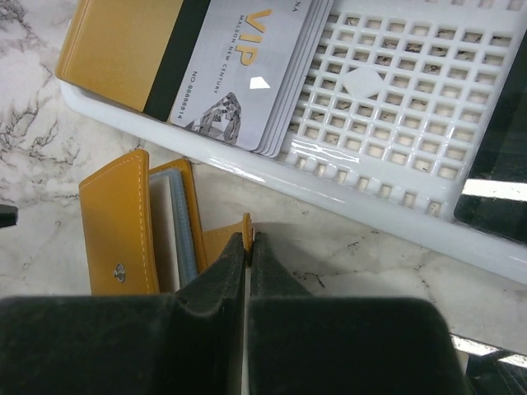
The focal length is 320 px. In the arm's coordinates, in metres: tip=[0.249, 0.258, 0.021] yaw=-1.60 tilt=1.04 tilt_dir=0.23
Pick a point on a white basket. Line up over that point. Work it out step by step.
White basket: at (383, 158)
Going straight down, the gripper lands at: (259, 241)
Error right in the picture: about 0.058 m
Error up in the picture: about 0.034 m
Picture right, in the arm's axes = (cos(yaw), sin(yaw)) = (cos(-1.60), sin(-1.60)) = (-0.029, -1.000)
Picture up, in the arm's axes = (-sin(yaw), cos(yaw)) = (1.000, -0.029)
Move = error right * picture right + error up * picture up = 0.058 * (-0.029, -1.000) + 0.034 * (1.000, -0.029) = (0.032, -0.059) m
Target = tip + move = (0.249, 0.258) + (0.032, -0.059) = (0.281, 0.199) m
Length of the move = sqrt(0.032^2 + (-0.059)^2) = 0.067 m
Lined up before moving (within 0.02 m)? 0.067 >= 0.02, so no
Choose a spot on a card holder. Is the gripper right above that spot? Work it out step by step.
Card holder: at (114, 195)
Going straight down, the gripper lands at: (259, 241)
Error right in the picture: about -0.051 m
Error up in the picture: about 0.021 m
Picture right, in the arm's axes = (cos(yaw), sin(yaw)) = (cos(-1.60), sin(-1.60)) = (-0.029, -1.000)
Picture up, in the arm's axes = (-sin(yaw), cos(yaw)) = (1.000, -0.029)
Move = error right * picture right + error up * picture up = -0.051 * (-0.029, -1.000) + 0.021 * (1.000, -0.029) = (0.022, 0.050) m
Target = tip + move = (0.249, 0.258) + (0.022, 0.050) = (0.271, 0.308) m
Length of the move = sqrt(0.022^2 + 0.050^2) = 0.055 m
Lined up (within 0.02 m)? 0.055 >= 0.02, so no
